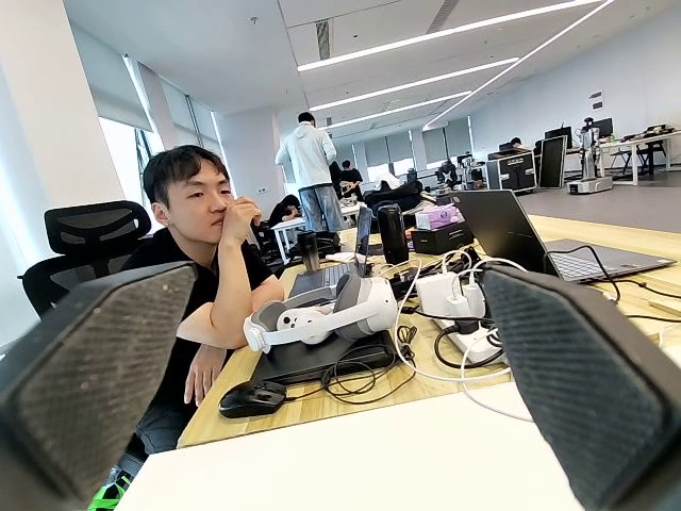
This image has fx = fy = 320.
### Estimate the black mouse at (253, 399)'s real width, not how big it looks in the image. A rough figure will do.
5 cm

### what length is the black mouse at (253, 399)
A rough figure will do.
10 cm

